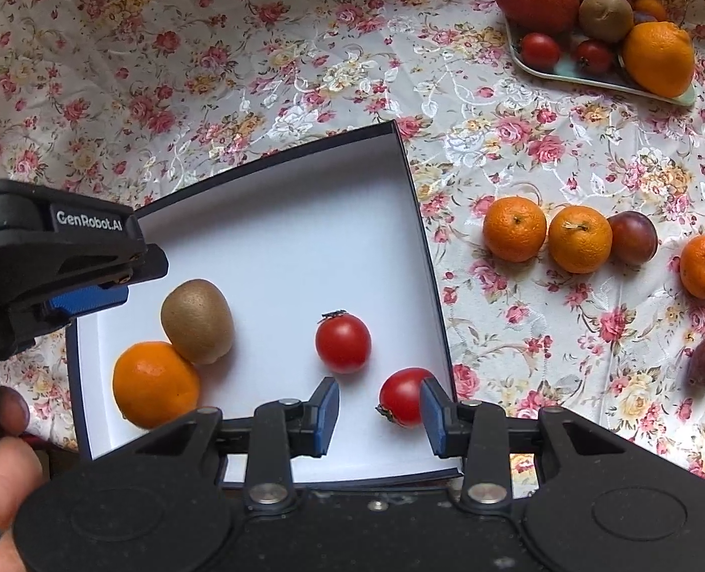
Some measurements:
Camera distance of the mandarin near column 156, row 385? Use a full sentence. From the viewpoint of this photo, the mandarin near column 156, row 385 is 21.1cm away.
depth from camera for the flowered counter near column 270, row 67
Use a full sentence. The depth of the flowered counter near column 270, row 67 is 31.6cm.
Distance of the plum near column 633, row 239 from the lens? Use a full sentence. Seen from the camera, the plum near column 633, row 239 lies at a depth of 17.5cm.
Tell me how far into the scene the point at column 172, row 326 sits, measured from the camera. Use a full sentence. Seen from the camera, the point at column 172, row 326 lies at a depth of 22.5cm.
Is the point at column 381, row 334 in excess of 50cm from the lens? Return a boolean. False
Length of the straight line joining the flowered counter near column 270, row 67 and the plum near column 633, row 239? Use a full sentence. The flowered counter near column 270, row 67 and the plum near column 633, row 239 are 34.1cm apart.
